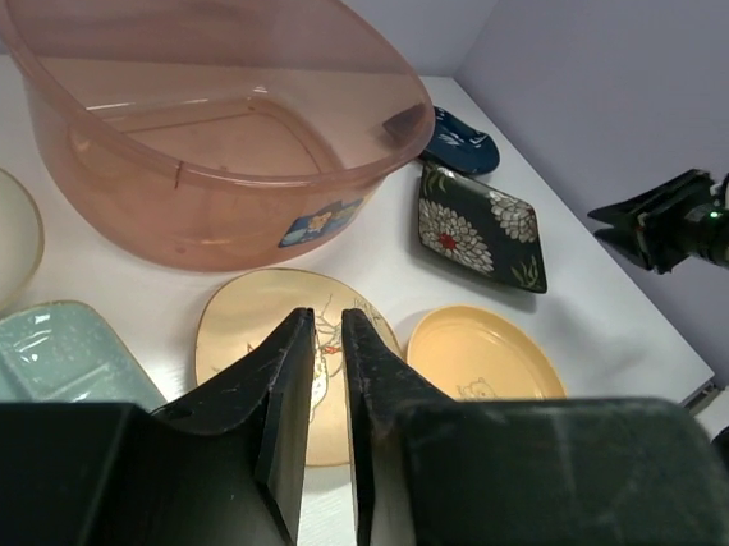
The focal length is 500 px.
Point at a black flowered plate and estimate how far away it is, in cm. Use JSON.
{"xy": [476, 225], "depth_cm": 71.2}
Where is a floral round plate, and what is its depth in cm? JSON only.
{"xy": [252, 304], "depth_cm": 48.0}
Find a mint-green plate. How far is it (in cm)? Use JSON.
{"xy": [55, 351], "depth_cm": 37.7}
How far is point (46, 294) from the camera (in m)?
0.419
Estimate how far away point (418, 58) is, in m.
0.933
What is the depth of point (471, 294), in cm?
62.9
